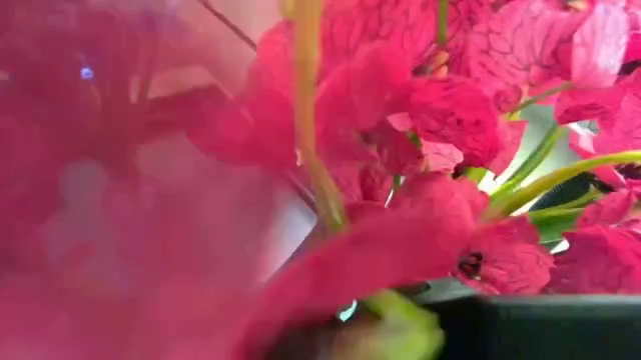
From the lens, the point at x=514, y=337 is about 3.5 centimeters away.
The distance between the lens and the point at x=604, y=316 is 3.6 centimeters.
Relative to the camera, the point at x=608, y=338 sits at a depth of 3.6 centimeters.
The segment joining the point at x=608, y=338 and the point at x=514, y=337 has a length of 1.1 centimeters.
